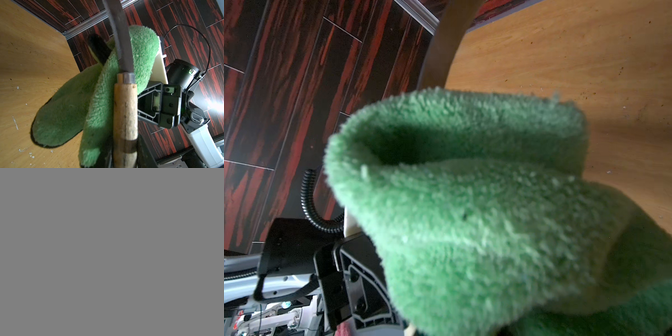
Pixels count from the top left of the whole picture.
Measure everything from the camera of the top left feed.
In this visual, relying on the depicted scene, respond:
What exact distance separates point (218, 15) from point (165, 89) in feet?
2.486

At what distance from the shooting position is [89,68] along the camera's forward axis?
0.329 feet

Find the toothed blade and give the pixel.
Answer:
[123, 48]

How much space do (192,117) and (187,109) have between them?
0.023 metres

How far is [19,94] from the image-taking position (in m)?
0.279

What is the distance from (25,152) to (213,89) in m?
0.882

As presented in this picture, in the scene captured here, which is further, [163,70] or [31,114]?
[31,114]

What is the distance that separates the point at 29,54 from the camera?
361mm

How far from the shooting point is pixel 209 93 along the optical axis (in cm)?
51.9

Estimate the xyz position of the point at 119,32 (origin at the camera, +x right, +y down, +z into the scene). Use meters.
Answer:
(0.005, -0.032, 0.063)

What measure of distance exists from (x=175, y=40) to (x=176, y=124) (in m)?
0.600

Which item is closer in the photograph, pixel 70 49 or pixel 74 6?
pixel 74 6

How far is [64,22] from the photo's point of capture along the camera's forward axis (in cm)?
58.7

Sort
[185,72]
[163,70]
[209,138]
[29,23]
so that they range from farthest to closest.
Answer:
[29,23] > [209,138] > [185,72] > [163,70]

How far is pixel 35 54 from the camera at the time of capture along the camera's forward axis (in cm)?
38.0

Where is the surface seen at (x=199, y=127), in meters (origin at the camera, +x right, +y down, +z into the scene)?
(0.238, 0.110, 0.227)

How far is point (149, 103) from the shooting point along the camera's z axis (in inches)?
5.73

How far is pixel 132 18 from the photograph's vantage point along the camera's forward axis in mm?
598
